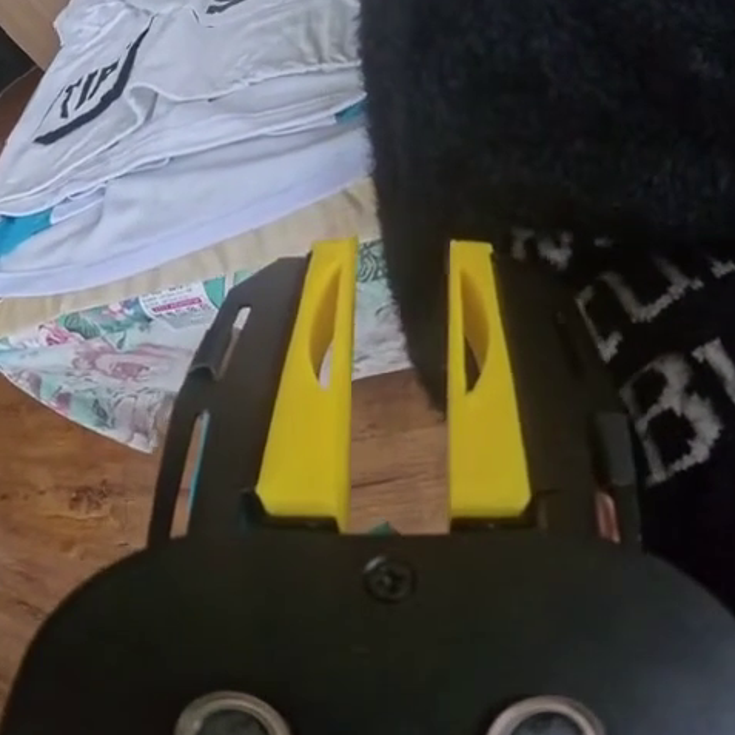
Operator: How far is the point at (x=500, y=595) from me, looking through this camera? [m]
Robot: The camera is 0.05 m from the point at (x=500, y=595).
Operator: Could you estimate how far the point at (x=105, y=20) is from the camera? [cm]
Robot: Roughly 41 cm from the viewpoint.
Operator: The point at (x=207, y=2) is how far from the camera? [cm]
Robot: Looks like 32 cm.
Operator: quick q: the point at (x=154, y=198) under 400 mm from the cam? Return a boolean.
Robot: True
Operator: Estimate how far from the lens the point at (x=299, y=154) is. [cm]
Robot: Maybe 23 cm.
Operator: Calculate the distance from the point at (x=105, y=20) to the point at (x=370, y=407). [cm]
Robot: Straight line: 77 cm.
